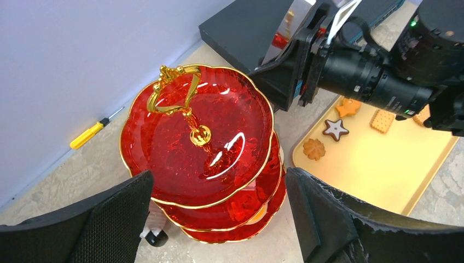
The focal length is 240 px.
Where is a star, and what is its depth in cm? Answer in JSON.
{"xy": [335, 130], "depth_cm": 47.2}
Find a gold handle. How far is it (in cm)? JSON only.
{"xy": [200, 133], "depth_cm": 24.4}
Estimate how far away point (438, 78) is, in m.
0.21
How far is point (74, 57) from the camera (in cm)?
43.1
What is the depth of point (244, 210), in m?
0.30
